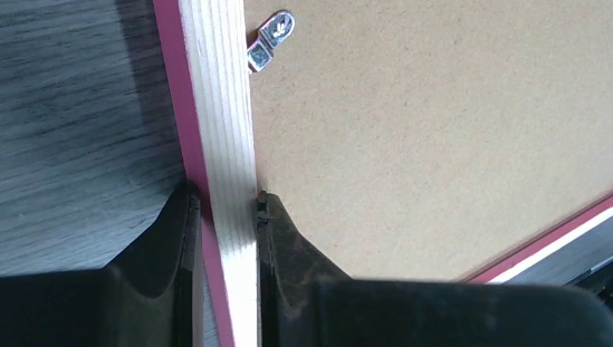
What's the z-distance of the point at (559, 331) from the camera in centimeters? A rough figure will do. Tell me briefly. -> It's 4 centimeters away.
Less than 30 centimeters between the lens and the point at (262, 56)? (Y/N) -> Y
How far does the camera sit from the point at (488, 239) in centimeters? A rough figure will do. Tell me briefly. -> The point at (488, 239) sits about 28 centimeters away.
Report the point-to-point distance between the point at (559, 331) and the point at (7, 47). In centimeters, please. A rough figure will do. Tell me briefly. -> That's roughly 11 centimeters.
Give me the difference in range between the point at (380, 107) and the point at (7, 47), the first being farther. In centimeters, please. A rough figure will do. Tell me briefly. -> The point at (380, 107) sits 7 centimeters further back.
